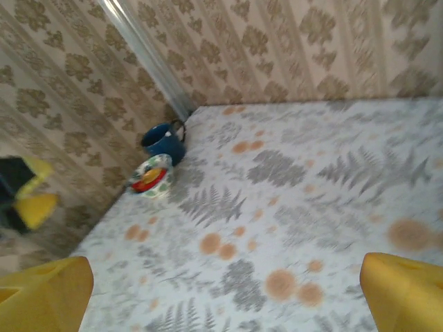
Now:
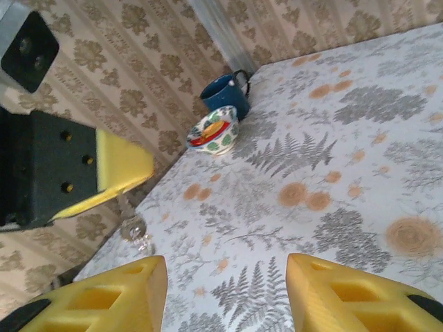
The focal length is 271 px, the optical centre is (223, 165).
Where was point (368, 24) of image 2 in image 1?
[279, 91]
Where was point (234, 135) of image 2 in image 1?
[170, 183]
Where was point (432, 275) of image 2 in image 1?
[285, 314]
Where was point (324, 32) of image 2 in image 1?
[247, 90]
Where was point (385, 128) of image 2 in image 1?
[278, 193]
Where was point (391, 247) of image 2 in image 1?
[267, 292]
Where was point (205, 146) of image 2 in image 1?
[144, 194]
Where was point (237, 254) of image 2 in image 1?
[165, 295]
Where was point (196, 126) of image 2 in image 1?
[137, 170]
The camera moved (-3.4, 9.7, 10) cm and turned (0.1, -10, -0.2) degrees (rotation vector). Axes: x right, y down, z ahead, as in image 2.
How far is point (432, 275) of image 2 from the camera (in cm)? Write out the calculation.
Same point in image 1: (285, 314)
Lens distortion: small
Without the rotation = (285, 314) rotated by (-0.1, 10, 0.2) degrees = (337, 324)
Shift in x = 337 - 432 = -95 px
Pixels from centre = 337 - 223 = 114 px
Depth = (focal length × move right - pixels from centre × move ahead) / shift = (271 × (-3.4) - 114 × 10) / (-95) = (-921.4 - 1140) / (-95) = -2061.4 / (-95) = 21.7 cm
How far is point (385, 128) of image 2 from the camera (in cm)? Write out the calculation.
Same point in image 1: (278, 193)
Lens distortion: small
Without the rotation = (278, 193) rotated by (-0.1, 10, 0.2) degrees = (330, 195)
Shift in y = 195 - 128 = 67 px
Pixels from centre = 195 - 165 = 30 px
Depth = (focal length × move down - pixels from centre × move ahead) / shift = (271 × 9.7 - 30 × 10) / 67 = (2628.7 - 300) / 67 = 2328.7 / 67 = 34.8 cm
